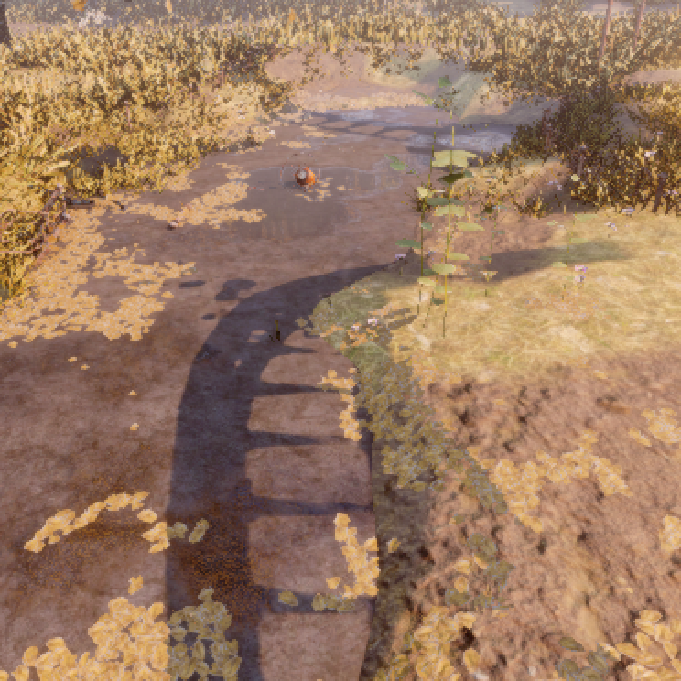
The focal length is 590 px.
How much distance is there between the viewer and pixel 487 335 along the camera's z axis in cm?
799

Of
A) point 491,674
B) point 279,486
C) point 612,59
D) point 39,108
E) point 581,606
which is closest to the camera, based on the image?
point 491,674

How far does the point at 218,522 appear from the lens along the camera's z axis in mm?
5789

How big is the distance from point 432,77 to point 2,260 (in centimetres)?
2005

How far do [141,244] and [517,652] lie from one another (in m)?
9.31

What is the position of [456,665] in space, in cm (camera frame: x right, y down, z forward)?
(76, 215, 445)

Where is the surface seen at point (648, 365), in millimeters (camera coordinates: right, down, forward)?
(3509, 212, 7176)

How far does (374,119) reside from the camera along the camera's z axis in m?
20.4

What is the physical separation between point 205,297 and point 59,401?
295cm

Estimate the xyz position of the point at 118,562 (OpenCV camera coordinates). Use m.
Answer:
(-1.99, 1.92, 5.39)

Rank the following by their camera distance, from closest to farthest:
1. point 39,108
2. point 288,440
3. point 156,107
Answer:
point 288,440
point 39,108
point 156,107

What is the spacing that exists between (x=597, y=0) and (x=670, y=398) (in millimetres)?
41556

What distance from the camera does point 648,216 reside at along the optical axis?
10571mm

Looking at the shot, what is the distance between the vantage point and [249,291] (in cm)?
955

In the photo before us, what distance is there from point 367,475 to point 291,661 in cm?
196

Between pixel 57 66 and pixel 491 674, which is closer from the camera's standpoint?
pixel 491 674

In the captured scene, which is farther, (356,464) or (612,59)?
(612,59)

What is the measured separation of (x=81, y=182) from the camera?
14313 millimetres

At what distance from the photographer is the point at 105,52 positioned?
22.9 meters

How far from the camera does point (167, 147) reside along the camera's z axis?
1662 cm

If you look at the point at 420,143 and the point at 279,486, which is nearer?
the point at 279,486

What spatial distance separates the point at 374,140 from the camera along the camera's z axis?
17.9 metres

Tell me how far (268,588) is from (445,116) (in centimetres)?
1916
